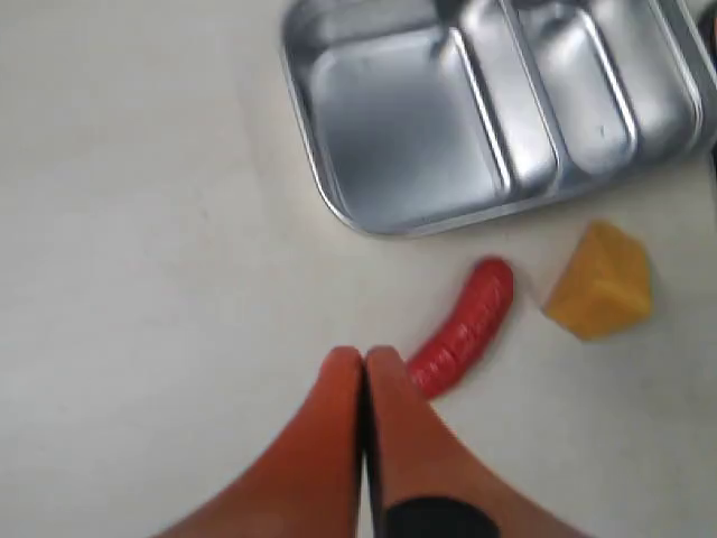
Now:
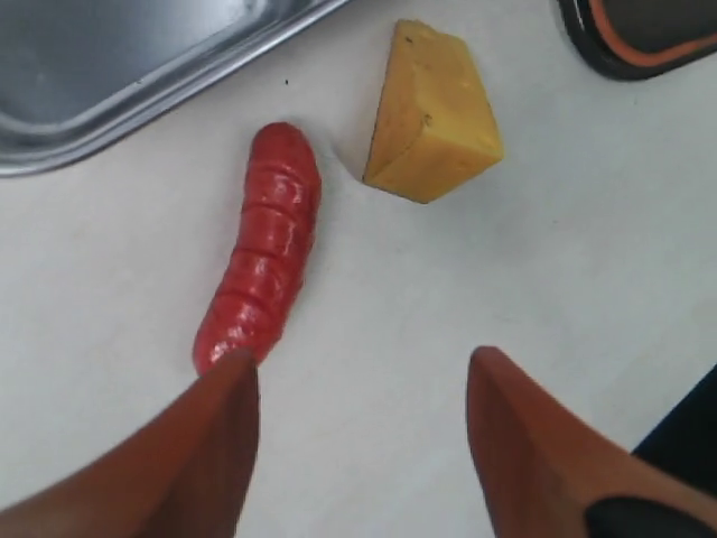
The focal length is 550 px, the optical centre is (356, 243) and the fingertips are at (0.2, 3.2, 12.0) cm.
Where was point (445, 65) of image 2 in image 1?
[621, 252]
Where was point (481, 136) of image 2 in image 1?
[636, 297]
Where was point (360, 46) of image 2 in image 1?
[562, 228]
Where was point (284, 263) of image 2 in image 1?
[476, 338]
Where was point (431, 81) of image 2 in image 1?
[608, 257]
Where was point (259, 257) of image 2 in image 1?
[463, 326]
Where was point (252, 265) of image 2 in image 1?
[456, 330]
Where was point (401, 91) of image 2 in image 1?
[584, 259]
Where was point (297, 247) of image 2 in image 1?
[487, 332]
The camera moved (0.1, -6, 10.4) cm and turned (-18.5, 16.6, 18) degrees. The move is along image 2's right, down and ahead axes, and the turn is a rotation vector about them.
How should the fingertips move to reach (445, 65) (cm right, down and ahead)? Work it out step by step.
Match in image 1: (621, 252)
Lens distortion: small
Without the rotation = (621, 252) rotated by (18.5, -16.6, -18) degrees = (419, 20)
Disparity in y = 20 - 65 = -45 px
Pixels from centre = 20 - 243 = -223 px
Depth = (focal length × move down - pixels from centre × move ahead) / disparity = (550 × (-6) - (-223) × 10.4) / (-45) = (-3300 - (-2319.2)) / (-45) = -980.8 / (-45) = 21.8 cm
Right of the camera = (x - centre x) × depth / focal length = (445 - 356) × 21.8 / 550 = 3.5 cm
Down from the camera = (y - centre y) × depth / focal length = (65 - 243) × 21.8 / 550 = -7.1 cm
Offset = (right, down, depth) - fingertips = (3.5, -7.1, 21.8) - (0.2, 3.2, 12.0) = (3.3, -10.3, 9.8) cm
Would closing now pinch that exact spot? no
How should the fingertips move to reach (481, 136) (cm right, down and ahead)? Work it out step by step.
Match in image 1: (636, 297)
Lens distortion: small
Without the rotation = (636, 297) rotated by (18.5, -16.6, -18) degrees = (441, 61)
Disparity in y = 61 - 136 = -75 px
Pixels from centre = 61 - 243 = -182 px
Depth = (focal length × move down - pixels from centre × move ahead) / disparity = (550 × (-6) - (-182) × 10.4) / (-75) = (-3300 - (-1892.8)) / (-75) = -1407.2 / (-75) = 18.8 cm
Right of the camera = (x - centre x) × depth / focal length = (481 - 356) × 18.8 / 550 = 4.3 cm
Down from the camera = (y - centre y) × depth / focal length = (136 - 243) × 18.8 / 550 = -3.7 cm
Offset = (right, down, depth) - fingertips = (4.3, -3.7, 18.8) - (0.2, 3.2, 12.0) = (4.1, -6.9, 6.8) cm
Would closing now pinch that exact spot? no
